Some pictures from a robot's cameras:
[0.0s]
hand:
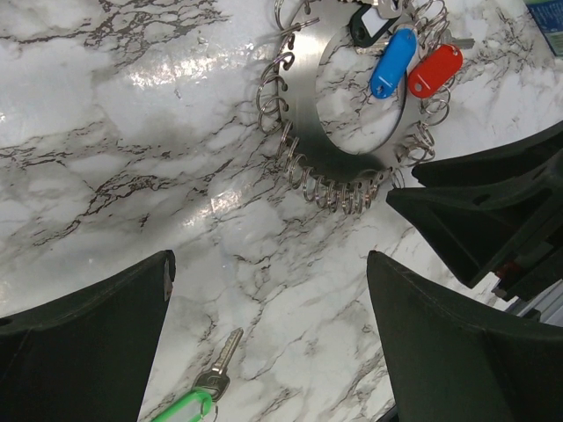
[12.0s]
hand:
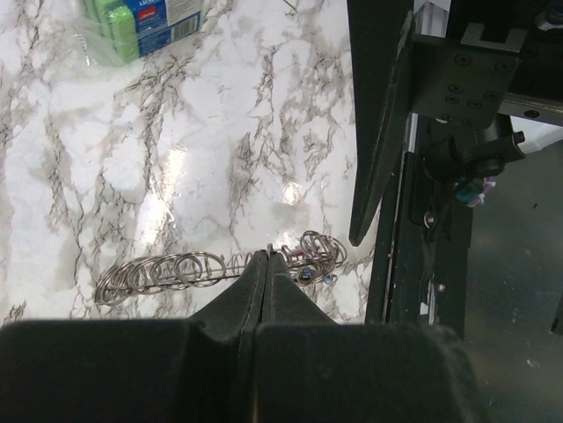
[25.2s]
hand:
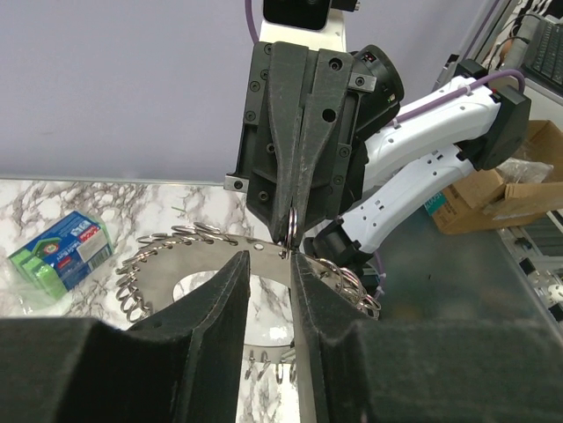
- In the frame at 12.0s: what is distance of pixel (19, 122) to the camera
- 37 centimeters
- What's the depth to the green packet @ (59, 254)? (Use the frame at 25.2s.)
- 51 centimeters
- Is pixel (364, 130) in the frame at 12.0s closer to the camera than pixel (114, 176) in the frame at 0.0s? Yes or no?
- yes
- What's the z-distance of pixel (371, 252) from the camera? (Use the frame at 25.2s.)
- 54 centimeters
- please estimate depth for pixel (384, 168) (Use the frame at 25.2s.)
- 38 centimeters
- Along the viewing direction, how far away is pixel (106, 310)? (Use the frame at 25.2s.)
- 54 centimeters
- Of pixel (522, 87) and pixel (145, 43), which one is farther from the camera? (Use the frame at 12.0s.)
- pixel (145, 43)
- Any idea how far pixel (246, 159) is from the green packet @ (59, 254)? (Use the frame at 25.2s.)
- 42 centimeters
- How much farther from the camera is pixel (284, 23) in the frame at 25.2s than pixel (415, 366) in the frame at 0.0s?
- 12 centimeters
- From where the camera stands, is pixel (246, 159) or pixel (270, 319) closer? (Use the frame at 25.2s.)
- pixel (246, 159)
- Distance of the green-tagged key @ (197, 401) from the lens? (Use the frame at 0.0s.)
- 22 centimeters
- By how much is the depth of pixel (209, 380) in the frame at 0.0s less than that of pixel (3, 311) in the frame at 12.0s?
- 10 centimeters
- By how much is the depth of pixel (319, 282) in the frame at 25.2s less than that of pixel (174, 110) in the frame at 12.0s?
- 32 centimeters
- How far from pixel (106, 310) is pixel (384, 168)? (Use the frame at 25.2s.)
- 47 centimeters
